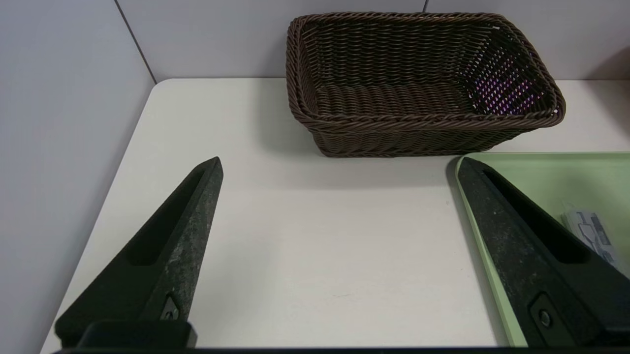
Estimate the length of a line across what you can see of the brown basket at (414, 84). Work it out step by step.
Actual span: about 29.8 cm
Edge pixels: (287, 84), (555, 84)
Apparent span = 555 - 287 = 268 px
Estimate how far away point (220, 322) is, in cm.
30.0
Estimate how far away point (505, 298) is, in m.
0.312
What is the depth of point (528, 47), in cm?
38.4
